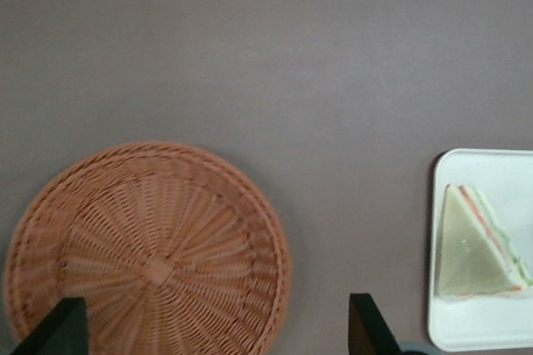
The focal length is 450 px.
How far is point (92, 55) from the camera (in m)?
0.514
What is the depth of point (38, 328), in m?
0.121
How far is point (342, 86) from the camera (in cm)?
56.5
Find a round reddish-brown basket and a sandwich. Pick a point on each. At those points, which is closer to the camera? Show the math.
Round reddish-brown basket: at (151, 229), depth ≈ 51.4 cm
Sandwich: at (480, 262), depth ≈ 59.7 cm
Compare the depths: 51.4 < 59.7
Closer to the camera: round reddish-brown basket
